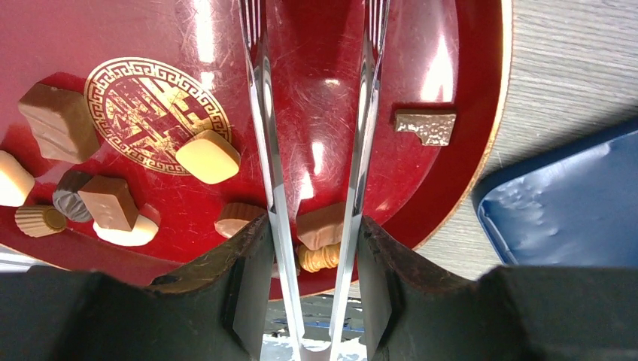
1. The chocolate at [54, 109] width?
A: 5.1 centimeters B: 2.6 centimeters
B
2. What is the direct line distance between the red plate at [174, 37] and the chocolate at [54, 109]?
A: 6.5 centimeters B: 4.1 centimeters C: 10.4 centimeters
A
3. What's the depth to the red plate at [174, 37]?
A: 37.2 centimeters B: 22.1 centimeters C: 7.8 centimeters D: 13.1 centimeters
D
